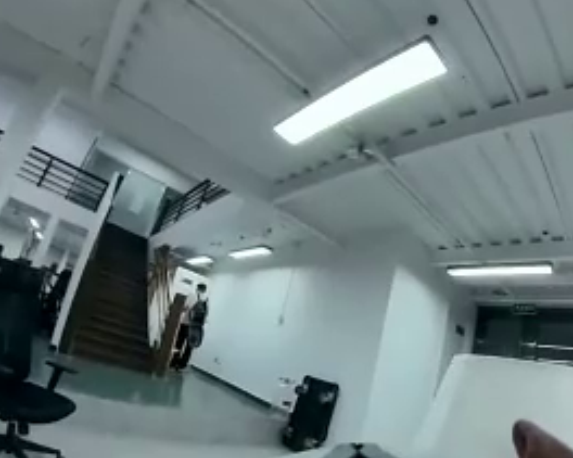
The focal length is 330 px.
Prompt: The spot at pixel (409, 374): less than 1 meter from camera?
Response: No.

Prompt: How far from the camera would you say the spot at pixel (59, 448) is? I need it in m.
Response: 1.804

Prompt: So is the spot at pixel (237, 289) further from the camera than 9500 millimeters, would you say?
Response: No.

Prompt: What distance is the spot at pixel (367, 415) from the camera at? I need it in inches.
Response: 113.6

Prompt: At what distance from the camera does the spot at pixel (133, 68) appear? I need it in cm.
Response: 264.9

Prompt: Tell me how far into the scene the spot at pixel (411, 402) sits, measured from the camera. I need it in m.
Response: 3.278

